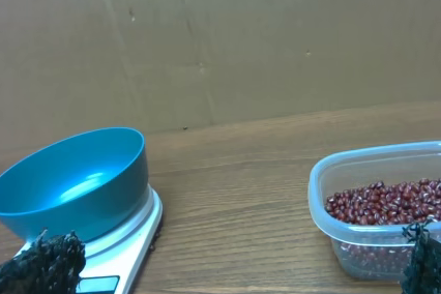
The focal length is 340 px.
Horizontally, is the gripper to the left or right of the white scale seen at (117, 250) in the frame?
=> Right.
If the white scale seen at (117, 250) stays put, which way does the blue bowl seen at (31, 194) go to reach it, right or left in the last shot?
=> Right.
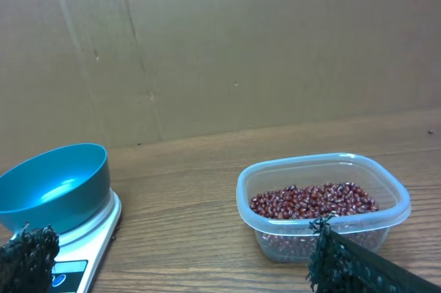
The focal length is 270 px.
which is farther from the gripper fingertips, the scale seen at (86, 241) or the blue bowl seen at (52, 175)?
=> The blue bowl.
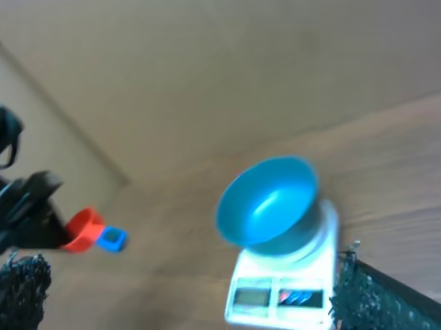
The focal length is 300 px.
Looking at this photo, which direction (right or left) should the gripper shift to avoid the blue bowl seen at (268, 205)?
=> Left.
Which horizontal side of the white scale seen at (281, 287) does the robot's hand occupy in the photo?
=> Left.
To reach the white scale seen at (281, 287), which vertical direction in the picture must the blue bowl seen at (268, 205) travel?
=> Down.
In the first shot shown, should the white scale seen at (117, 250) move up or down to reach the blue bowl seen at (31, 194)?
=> Up.
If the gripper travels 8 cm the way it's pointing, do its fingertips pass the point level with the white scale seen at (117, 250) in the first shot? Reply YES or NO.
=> NO.
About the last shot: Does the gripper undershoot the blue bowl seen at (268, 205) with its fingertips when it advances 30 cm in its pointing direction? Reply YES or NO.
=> YES.
